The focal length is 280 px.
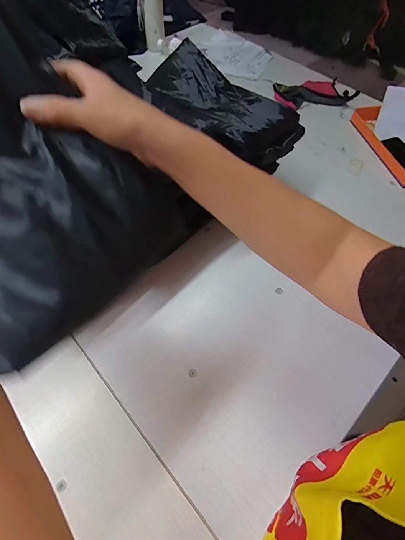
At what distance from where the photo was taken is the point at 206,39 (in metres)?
1.13

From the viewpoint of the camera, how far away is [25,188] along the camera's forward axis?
0.22 metres

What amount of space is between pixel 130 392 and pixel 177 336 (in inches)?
4.86

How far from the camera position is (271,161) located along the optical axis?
538mm

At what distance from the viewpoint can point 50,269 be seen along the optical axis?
213 millimetres

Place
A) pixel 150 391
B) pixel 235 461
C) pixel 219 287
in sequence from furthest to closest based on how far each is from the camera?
pixel 219 287, pixel 150 391, pixel 235 461

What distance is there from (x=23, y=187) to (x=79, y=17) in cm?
102.7

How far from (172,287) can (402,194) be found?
66.0 cm

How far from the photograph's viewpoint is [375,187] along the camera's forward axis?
0.75 metres

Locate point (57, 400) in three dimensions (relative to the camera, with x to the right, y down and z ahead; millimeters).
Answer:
(-240, 215, 467)

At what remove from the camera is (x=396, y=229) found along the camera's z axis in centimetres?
75.6

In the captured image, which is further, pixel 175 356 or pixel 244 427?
pixel 175 356

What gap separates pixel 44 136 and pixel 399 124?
1.02m

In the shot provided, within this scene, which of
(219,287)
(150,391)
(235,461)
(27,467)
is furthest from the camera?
(219,287)

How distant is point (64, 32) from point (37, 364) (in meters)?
0.96

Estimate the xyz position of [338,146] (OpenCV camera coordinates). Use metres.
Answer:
(0.407, -0.371, 0.847)

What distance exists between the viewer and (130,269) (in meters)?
0.25

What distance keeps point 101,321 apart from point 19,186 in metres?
0.35

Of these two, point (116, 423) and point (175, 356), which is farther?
point (175, 356)

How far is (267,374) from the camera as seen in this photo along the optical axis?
511 mm

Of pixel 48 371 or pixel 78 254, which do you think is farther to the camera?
pixel 48 371

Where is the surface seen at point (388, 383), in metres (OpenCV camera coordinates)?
(0.283, 0.173, 0.429)

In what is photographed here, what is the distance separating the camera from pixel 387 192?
74.8 centimetres
